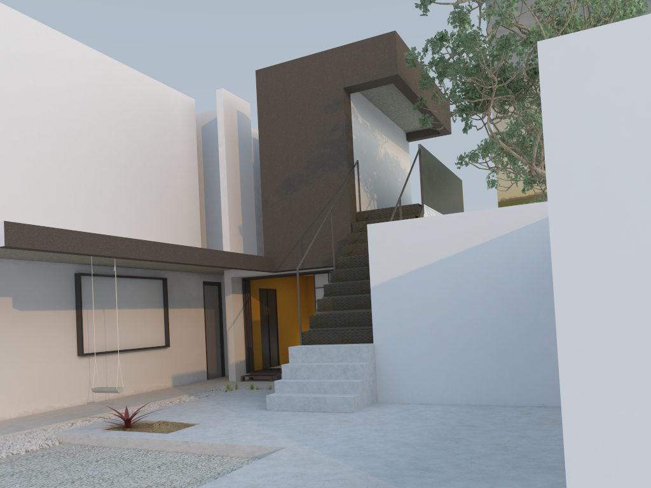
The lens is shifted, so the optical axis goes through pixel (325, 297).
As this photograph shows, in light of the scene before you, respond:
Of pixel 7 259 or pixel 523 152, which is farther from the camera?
pixel 523 152

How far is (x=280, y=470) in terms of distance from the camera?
4097 mm

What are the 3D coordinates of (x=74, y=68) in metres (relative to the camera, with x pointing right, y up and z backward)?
(-4.00, 3.63, -8.94)

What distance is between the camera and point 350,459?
14.1ft

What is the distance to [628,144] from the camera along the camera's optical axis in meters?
2.27

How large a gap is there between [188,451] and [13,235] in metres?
2.85

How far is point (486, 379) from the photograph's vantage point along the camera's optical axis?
6.44 meters

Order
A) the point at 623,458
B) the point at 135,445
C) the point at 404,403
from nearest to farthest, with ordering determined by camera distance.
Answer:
the point at 623,458, the point at 135,445, the point at 404,403

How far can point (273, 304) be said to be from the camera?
12.4 metres

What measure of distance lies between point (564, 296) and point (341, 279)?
6239 millimetres

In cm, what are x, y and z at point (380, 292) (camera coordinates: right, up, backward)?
(69, 6, -702)

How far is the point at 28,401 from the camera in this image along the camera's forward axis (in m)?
7.88

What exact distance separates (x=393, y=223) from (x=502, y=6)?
11.7 ft

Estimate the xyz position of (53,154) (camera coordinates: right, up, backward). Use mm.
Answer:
(-4116, 2156, -8501)

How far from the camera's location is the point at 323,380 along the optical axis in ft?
22.3

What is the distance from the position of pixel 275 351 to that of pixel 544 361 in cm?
712

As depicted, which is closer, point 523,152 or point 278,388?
point 278,388

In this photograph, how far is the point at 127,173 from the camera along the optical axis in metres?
9.82

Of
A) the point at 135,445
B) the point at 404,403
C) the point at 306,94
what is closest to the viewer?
the point at 135,445

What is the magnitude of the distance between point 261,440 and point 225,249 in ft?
21.3

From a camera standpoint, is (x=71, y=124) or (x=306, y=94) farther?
(x=306, y=94)

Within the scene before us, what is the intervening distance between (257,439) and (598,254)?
3700 mm

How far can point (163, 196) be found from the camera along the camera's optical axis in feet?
34.8
